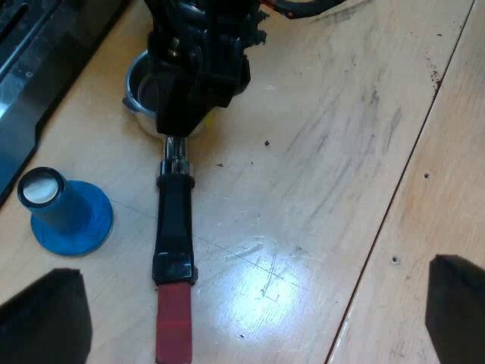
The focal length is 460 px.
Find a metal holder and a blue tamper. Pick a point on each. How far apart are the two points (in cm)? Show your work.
Metal holder: pixel (173, 220), depth ≈ 29.3 cm
Blue tamper: pixel (68, 212), depth ≈ 26.5 cm
Difference in the image plane ≈ 5.5 cm
Depth difference = 29.3 − 26.5 = 2.8 cm
Distance = √(difference in the image plane² + depth difference²) = √(5.5² + 2.8²) = 6.2 cm
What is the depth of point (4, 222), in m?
0.308
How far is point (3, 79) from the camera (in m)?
0.280
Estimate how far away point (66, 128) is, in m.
0.333
